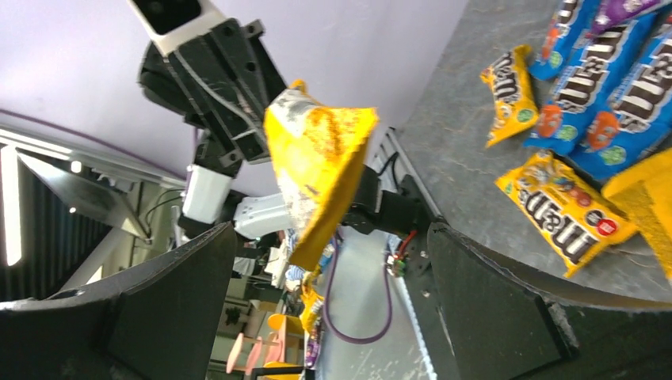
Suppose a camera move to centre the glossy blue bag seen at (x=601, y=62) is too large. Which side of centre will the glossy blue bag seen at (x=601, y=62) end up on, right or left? left
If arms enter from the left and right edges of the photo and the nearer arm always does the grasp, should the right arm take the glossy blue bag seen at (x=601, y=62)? yes
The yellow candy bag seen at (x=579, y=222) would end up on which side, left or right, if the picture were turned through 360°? right
